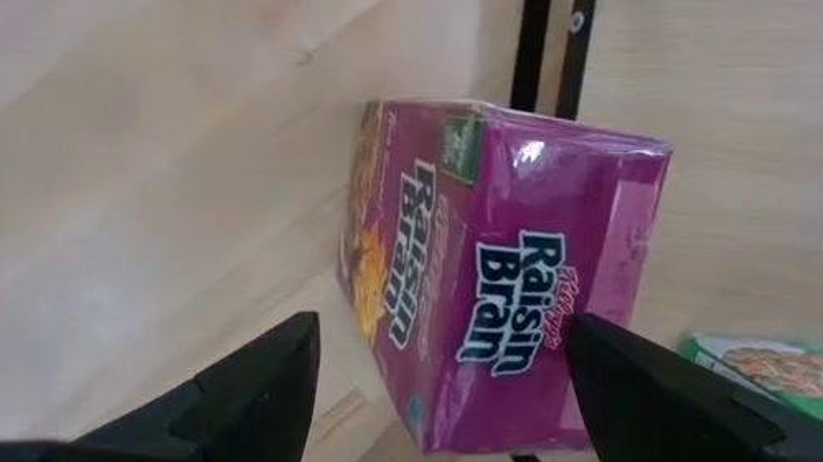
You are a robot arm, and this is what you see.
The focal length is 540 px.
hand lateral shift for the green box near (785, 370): 6 inches right
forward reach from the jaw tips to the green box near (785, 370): 3 inches
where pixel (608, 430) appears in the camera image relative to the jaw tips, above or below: below
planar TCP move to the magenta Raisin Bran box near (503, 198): 0 inches right / 1 inch up
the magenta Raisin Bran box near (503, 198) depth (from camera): 4 inches
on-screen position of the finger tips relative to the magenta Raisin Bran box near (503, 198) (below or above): below
